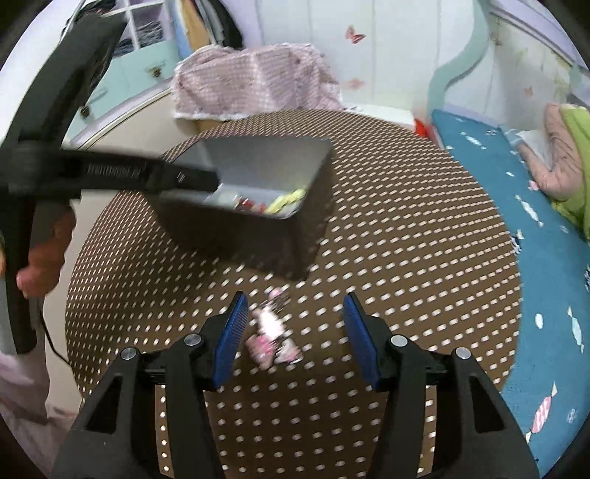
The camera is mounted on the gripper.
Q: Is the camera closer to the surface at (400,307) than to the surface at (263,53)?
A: yes
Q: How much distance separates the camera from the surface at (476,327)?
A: ~119mm
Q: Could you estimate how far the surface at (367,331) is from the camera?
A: ~83mm
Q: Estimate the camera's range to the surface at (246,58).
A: ~667mm
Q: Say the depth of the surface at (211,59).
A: ~909mm
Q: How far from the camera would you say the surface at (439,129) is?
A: ~921mm
